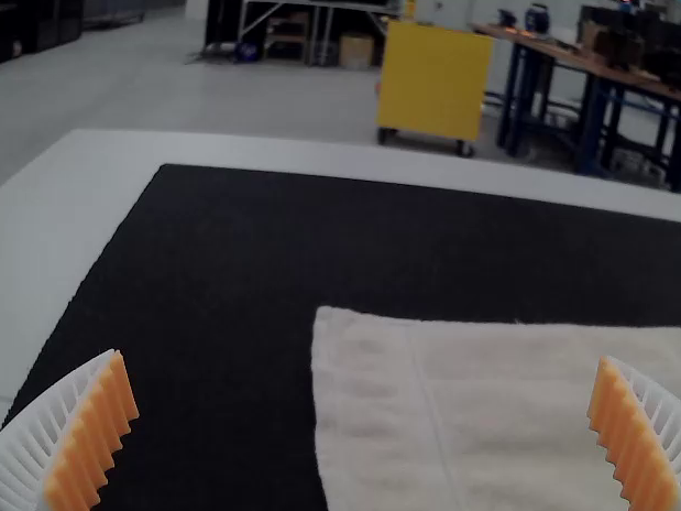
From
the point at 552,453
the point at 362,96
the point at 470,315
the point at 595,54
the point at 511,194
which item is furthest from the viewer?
the point at 362,96

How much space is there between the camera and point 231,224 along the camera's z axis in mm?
694

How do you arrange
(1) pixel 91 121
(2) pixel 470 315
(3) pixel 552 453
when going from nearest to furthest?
1. (3) pixel 552 453
2. (2) pixel 470 315
3. (1) pixel 91 121

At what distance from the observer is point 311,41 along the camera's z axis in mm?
6533

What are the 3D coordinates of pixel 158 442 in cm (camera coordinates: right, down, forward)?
(-11.9, 12.0, 36.2)

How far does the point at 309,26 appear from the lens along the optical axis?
6557 mm

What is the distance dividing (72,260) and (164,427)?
274 mm

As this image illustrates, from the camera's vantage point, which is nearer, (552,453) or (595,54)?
(552,453)

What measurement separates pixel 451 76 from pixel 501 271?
3.383 m

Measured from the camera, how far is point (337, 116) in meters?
4.482

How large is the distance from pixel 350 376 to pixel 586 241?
47.8cm

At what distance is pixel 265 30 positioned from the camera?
657.4 cm

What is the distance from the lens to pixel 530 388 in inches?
18.03

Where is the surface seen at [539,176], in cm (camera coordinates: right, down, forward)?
(36.6, -14.7, 106.4)

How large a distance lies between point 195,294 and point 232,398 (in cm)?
15.1

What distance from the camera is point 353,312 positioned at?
1.784 feet

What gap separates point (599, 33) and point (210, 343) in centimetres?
319.2

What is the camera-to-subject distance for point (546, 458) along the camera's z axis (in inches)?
14.99

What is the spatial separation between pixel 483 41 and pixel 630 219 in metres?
3.063

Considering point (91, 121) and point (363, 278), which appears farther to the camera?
point (91, 121)

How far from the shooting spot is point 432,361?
0.485 m

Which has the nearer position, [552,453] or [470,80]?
[552,453]

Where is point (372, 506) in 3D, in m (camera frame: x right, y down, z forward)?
(0.018, 0.148, 0.334)
